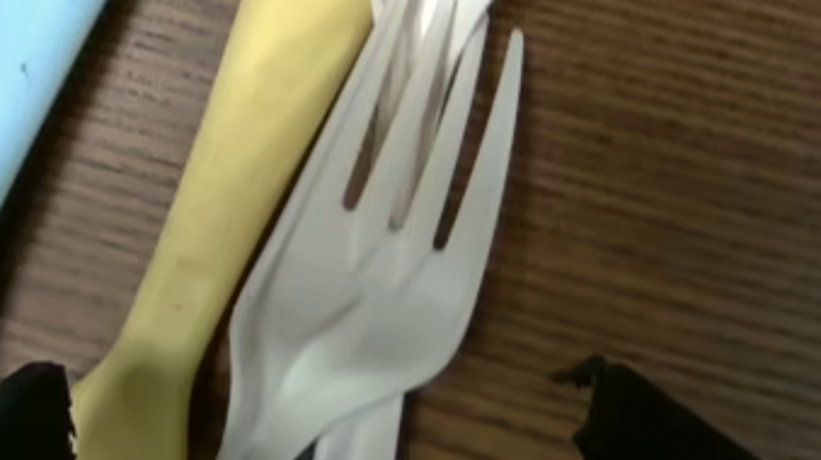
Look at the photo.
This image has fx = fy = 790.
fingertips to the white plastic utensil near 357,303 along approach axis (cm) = 1.6
